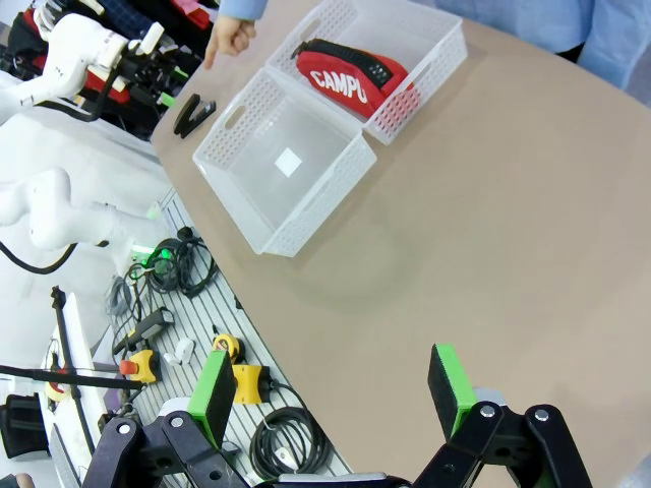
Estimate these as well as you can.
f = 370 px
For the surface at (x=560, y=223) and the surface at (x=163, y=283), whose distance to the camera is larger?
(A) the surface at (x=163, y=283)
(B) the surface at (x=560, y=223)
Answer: A
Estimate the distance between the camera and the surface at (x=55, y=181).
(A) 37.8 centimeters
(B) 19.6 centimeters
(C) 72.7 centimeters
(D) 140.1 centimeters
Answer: C
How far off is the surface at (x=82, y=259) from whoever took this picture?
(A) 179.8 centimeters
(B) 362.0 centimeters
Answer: A
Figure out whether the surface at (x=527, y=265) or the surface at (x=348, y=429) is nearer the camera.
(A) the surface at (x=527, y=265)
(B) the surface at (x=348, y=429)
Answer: A
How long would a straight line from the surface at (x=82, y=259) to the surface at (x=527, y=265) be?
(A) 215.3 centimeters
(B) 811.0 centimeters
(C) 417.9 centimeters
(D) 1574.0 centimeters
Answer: A
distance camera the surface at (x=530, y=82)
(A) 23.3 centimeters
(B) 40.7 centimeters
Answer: B
